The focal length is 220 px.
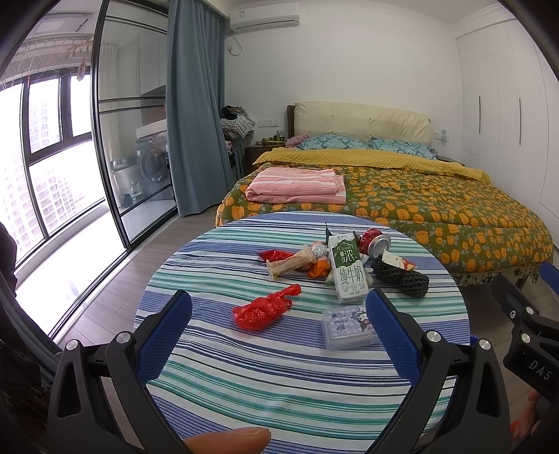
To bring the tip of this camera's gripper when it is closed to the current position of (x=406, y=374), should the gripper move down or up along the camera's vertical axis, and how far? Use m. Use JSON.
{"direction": "down", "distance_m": 0.021}

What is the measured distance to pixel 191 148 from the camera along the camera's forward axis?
1.648 m

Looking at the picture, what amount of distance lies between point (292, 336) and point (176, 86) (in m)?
1.950

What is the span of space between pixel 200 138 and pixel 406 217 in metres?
1.759

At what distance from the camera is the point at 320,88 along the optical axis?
6.773 feet

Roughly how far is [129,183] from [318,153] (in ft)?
7.433

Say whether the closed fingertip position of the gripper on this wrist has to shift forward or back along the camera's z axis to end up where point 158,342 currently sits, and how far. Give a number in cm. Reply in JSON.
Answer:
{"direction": "back", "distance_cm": 5.8}

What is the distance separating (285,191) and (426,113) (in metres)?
2.509

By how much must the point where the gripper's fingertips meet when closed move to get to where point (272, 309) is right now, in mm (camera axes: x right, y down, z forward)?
(-10, 80, 181)

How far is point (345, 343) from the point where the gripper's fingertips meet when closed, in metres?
0.195

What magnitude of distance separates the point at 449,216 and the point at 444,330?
1.766 ft

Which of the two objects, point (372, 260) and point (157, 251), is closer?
point (372, 260)

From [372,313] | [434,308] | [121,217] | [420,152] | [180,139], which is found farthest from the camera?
[420,152]

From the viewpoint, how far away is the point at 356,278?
13.03 inches

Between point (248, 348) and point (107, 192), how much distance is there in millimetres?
1560

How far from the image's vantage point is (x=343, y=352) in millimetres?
262

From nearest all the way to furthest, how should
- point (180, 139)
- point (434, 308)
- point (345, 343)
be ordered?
point (345, 343) < point (434, 308) < point (180, 139)

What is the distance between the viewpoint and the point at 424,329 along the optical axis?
0.882 feet

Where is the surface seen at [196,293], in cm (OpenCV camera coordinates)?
(-16.0, 11.5, 38.2)

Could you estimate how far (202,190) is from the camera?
1867 millimetres

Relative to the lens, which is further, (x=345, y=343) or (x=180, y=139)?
(x=180, y=139)

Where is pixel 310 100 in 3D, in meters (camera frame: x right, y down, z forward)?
(0.369, -1.579, 2.162)

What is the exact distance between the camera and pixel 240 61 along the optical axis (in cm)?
203.9

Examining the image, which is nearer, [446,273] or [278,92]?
[446,273]

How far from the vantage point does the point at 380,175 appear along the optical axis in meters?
1.015

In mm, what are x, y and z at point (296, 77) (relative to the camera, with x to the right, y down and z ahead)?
(205, -1852, 2048)

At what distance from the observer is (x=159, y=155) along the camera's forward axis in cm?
208.0
